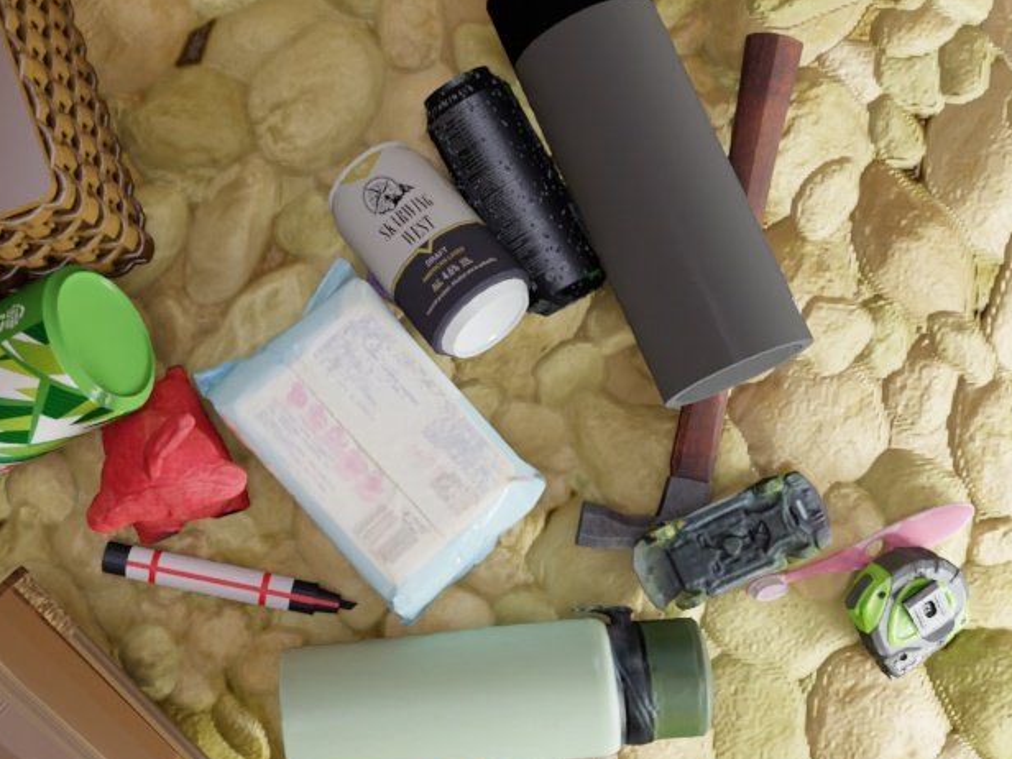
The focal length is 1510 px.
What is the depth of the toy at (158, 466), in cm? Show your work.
Edges: (86, 523), (225, 443)
Real size ≈ 8.6 cm
Size in the image = √((225 - 86)² + (523 - 443)²) = 160 px
Distance = focal length × real size / size in the image = 1510 × 8.6 / 160 = 81.2 cm
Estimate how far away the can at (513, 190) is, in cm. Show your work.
Edges: (450, 79), (576, 300)
Real size ≈ 14.1 cm
Size in the image = √((576 - 450)² + (300 - 79)²) = 254 px
Distance = focal length × real size / size in the image = 1510 × 14.1 / 254 = 83.8 cm
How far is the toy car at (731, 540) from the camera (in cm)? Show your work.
Edges: (639, 584), (823, 502)
Real size ≈ 10.8 cm
Size in the image = √((823 - 639)² + (584 - 502)²) = 201 px
Distance = focal length × real size / size in the image = 1510 × 10.8 / 201 = 81.1 cm
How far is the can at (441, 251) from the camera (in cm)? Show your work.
Edges: (351, 161), (502, 339)
Real size ≈ 12.7 cm
Size in the image = √((502 - 351)² + (339 - 161)²) = 233 px
Distance = focal length × real size / size in the image = 1510 × 12.7 / 233 = 82.3 cm
